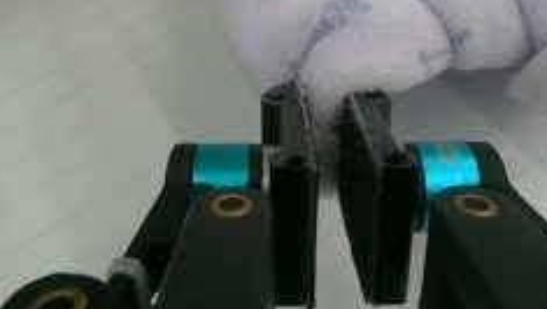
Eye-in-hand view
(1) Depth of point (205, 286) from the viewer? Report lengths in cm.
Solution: About 5.4 cm.
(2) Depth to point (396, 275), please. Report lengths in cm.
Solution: Roughly 8.3 cm from the viewpoint.
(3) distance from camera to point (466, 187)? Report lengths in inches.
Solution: Estimated at 2.9 in.
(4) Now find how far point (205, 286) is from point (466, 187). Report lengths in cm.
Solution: Roughly 4.0 cm.
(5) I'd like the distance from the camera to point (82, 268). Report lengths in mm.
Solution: Point (82, 268) sits about 173 mm away.
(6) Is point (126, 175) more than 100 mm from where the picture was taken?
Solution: Yep.
